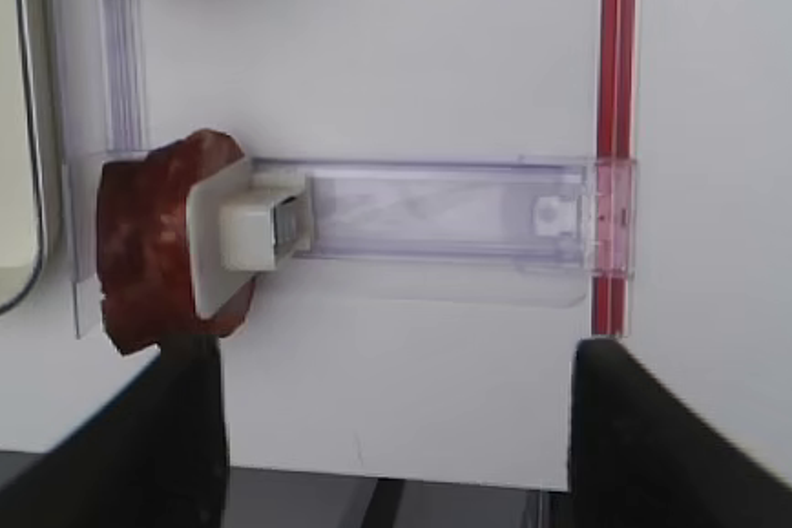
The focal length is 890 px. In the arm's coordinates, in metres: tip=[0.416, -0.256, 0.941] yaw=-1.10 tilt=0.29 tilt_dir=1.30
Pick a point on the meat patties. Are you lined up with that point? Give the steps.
Meat patties: pixel (148, 249)
Going straight down, the gripper lands at: (510, 165)
Gap right in the image ≈ -0.096 m
Gap up in the image ≈ -0.016 m
Image right, in the arm's axes = (cos(yaw), sin(yaw)) = (cos(-1.10), sin(-1.10)) = (0.454, -0.891)
Image up, in the arm's axes = (-sin(yaw), cos(yaw)) = (0.891, 0.454)
Move = gap right × image right + gap up × image up = -0.096 × (0.454, -0.891) + (-0.016) × (0.891, 0.454) = (-0.058, 0.078) m
New position = tip + move = (0.416, -0.256) + (-0.058, 0.078) = (0.358, -0.178) m
Length of the move = √((-0.058)² + 0.078²) = 0.097 m
Lined up (within 0.02 m)? 0.097 ≥ 0.02, so no
